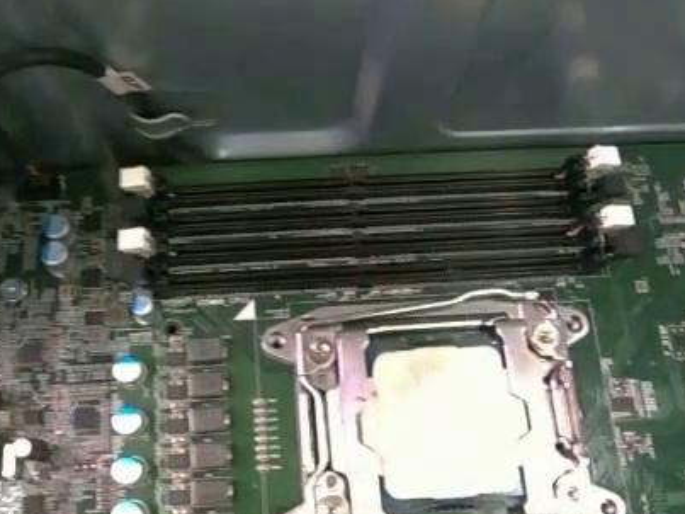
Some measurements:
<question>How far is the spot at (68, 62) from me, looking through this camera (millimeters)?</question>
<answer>173 millimeters.</answer>
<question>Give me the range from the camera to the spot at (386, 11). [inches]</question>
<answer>6.9 inches from the camera.</answer>
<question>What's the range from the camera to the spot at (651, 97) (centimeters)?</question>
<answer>The depth is 22.5 centimeters.</answer>
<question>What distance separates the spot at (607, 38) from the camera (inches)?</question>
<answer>7.6 inches, roughly.</answer>
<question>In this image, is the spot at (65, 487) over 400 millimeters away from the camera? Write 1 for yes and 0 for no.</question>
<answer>0</answer>
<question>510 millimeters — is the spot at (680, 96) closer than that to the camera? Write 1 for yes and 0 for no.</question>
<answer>1</answer>
